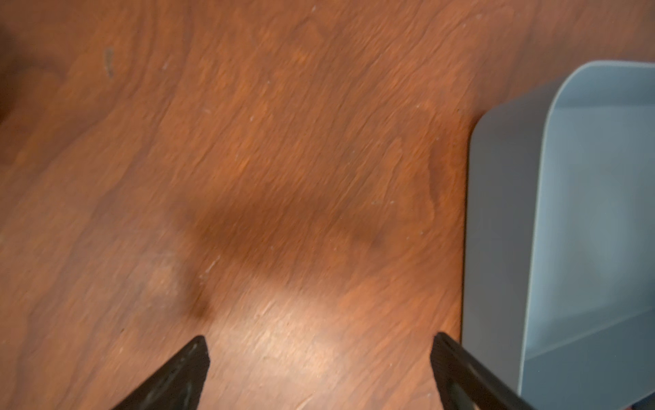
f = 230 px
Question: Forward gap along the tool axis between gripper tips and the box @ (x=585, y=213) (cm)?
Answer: That'd be 8.3 centimeters.

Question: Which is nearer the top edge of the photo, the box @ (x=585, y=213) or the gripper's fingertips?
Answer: The box @ (x=585, y=213) is closer to the top edge than the gripper's fingertips.

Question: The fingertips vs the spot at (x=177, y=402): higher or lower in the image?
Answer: The fingertips are higher in the image.

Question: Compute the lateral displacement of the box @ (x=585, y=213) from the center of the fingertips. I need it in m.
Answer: Approximately 0.189 meters right.

